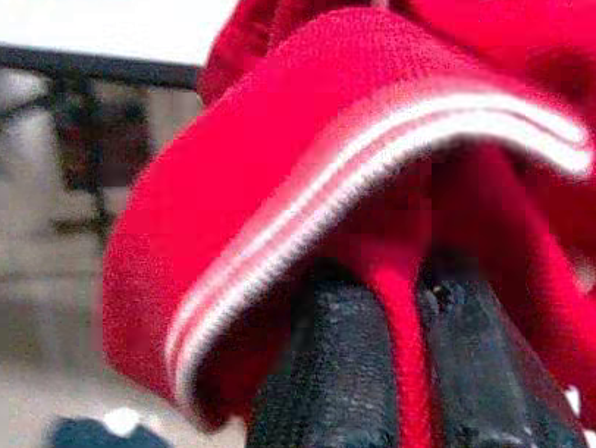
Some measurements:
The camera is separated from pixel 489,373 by 61 mm.
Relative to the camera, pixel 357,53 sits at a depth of 81 mm.
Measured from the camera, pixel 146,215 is 98 mm away.
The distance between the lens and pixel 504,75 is 86 mm.
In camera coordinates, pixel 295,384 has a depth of 62 mm.
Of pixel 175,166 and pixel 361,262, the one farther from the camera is pixel 175,166.
